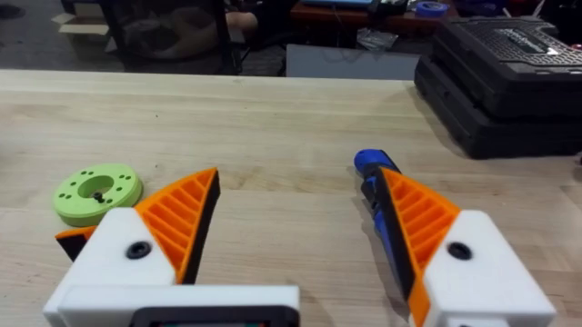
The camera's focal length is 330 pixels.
Does point [297, 151] fall at a range of less than 28 cm from the camera? Write 1 for yes and 0 for no.
Answer:
0
Point [354, 53] is how far from the camera? Report lengths in centimetres. Number only.
Answer:
148.0
Estimate how far from the lens point [22, 140] is. Report lengths in centimetres. Number only.
Answer:
48.5
camera to point [39, 55] distance pls
Report lengths in centimetres. Number only.
Answer:
288.2
How far does point [60, 149] lie from the point of view of this shot? Report lengths in centimetres. Number only.
Answer:
46.8
What depth does the camera see point [185, 53] at? Report lengths in centimetres. Number only.
Answer:
141.5
